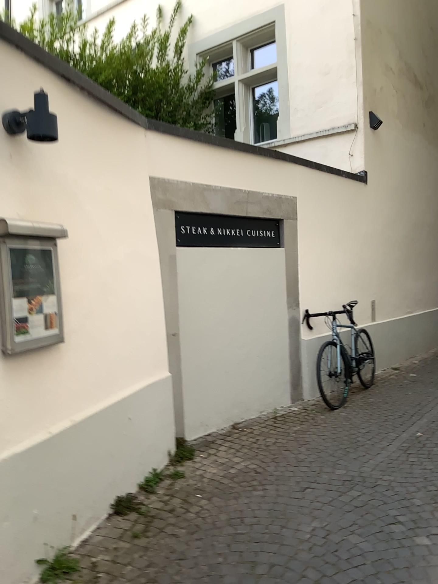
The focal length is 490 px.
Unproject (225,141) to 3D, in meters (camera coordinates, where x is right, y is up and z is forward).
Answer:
(0.05, 1.32, 4.32)

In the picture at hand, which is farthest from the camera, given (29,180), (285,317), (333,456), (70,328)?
(285,317)

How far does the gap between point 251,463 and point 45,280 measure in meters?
2.02

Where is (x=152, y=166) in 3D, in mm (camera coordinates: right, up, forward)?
(-502, 927, 3652)

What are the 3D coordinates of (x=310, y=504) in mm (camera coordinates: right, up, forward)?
(536, -1268, 2891)

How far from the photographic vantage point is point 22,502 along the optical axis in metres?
2.18

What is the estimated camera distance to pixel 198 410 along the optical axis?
4062mm

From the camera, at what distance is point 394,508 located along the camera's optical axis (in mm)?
2814

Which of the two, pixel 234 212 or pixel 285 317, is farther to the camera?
pixel 285 317

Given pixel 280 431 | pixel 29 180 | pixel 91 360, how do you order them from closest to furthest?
pixel 29 180 < pixel 91 360 < pixel 280 431

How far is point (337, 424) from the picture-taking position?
4.34 metres

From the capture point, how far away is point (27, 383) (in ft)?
7.41

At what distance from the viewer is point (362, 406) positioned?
4.88 m

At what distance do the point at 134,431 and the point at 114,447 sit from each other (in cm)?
25

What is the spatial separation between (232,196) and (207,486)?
8.00 ft

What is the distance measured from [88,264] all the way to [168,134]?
4.96 feet

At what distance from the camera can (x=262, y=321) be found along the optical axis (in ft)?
15.4

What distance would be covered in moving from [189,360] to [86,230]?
61.8 inches

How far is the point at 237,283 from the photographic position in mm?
4453

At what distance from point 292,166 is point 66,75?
2.77 metres

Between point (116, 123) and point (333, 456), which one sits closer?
point (116, 123)

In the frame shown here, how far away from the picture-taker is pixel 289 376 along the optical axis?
195 inches
